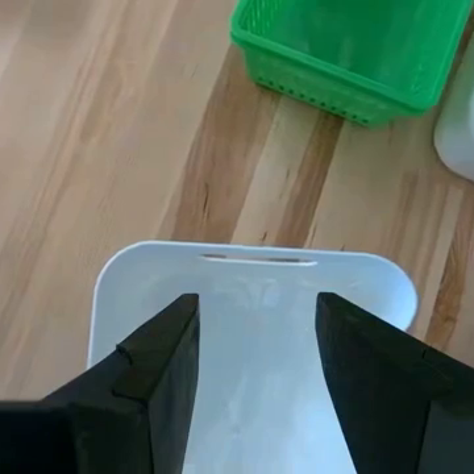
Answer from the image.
How far is the green basket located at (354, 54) laterally from where the fingertips are? Report lengths in centimeters.
7.7 to the right
What distance is the green basket from the camera at? Report lengths in centimeters.
28.5
